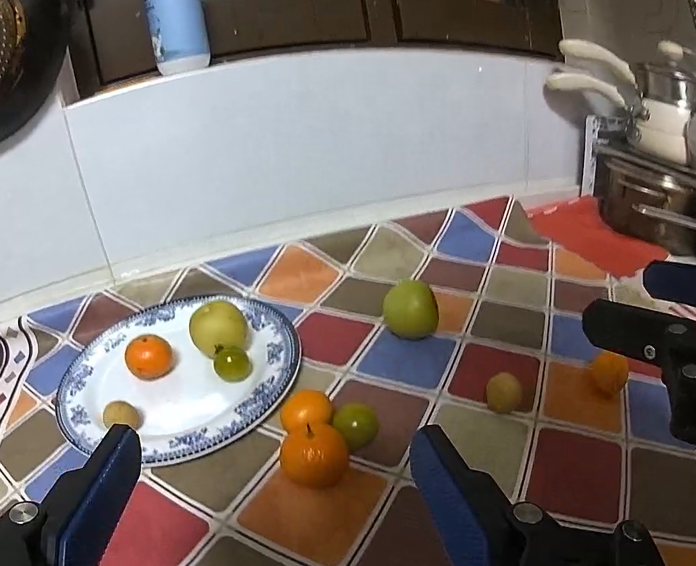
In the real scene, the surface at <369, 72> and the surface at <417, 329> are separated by 11.6 inches, point to point.
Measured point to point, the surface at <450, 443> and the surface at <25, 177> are 17.6 inches apart.
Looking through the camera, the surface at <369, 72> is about 16.9 inches away.
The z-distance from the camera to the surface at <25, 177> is 12.7 inches.
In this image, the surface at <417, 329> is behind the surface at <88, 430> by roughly 3.4 inches.
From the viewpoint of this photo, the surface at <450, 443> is 3.9 inches away.
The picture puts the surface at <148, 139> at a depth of 14.5 inches.
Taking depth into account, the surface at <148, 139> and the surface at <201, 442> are 11.9 inches apart.
